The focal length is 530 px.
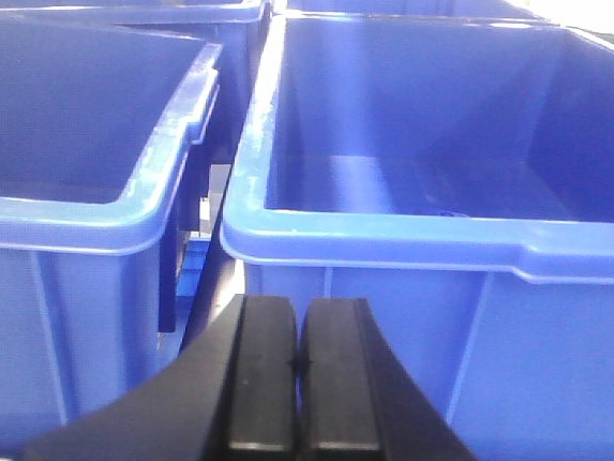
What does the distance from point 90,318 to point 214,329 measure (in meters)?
0.15

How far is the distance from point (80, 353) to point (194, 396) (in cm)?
19.3

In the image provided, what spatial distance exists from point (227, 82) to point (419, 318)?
369mm

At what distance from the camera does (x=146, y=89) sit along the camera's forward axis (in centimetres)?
50.1

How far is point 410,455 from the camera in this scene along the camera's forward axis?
7.0 centimetres

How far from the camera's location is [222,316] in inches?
4.27

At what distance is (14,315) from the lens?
0.23m

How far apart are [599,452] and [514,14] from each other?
615mm

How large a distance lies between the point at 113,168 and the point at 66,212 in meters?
0.35

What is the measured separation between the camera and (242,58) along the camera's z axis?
515 mm

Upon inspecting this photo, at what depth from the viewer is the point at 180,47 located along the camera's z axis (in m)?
0.49

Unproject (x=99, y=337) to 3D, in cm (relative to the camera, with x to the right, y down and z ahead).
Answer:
(-9.5, 4.9, 24.2)

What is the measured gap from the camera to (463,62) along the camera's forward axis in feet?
2.02

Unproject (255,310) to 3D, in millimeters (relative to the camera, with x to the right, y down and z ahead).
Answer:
(-11, 18, 118)

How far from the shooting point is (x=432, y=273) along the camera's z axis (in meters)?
0.22

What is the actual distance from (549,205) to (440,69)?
0.20 m

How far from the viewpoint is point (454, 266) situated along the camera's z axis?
0.21 metres

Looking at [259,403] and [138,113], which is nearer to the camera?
[259,403]

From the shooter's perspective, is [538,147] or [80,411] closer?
[80,411]

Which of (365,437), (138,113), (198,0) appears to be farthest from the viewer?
(198,0)

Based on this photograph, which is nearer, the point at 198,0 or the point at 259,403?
the point at 259,403

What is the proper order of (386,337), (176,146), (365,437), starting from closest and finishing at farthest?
(365,437)
(386,337)
(176,146)

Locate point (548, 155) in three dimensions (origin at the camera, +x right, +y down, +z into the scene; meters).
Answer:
(0.277, -0.086, 0.621)
